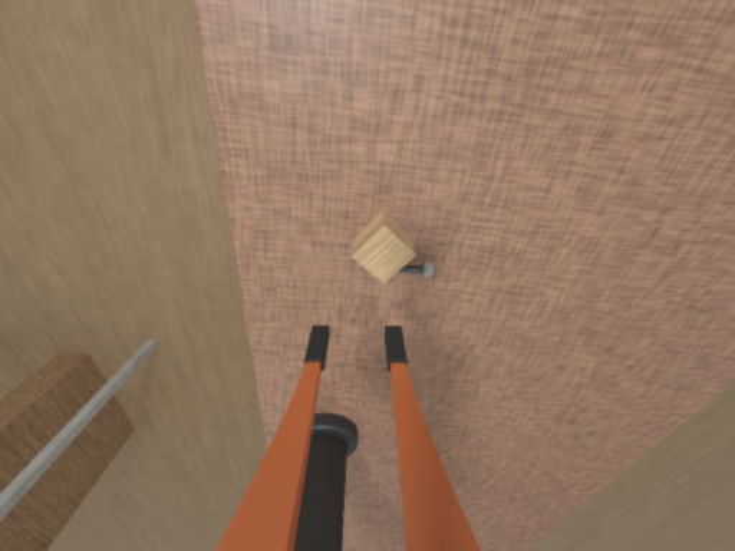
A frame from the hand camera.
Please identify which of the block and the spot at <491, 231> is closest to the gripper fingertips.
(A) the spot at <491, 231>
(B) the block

(B) the block

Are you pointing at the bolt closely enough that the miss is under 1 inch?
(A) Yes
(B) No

(B) No

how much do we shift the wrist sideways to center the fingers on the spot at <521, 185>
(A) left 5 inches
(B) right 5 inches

(B) right 5 inches

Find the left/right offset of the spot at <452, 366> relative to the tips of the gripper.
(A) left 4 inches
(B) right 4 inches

(B) right 4 inches

